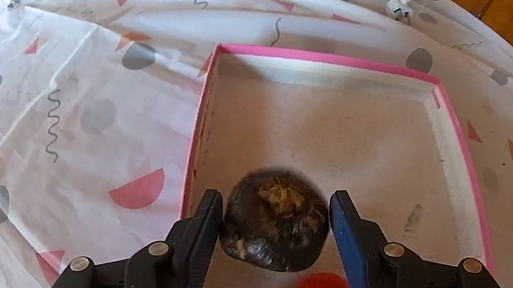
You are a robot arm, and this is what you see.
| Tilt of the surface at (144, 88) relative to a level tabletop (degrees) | 0 |
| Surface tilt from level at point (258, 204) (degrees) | 18 |
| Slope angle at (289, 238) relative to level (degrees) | 25 |
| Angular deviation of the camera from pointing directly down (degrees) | 28 |
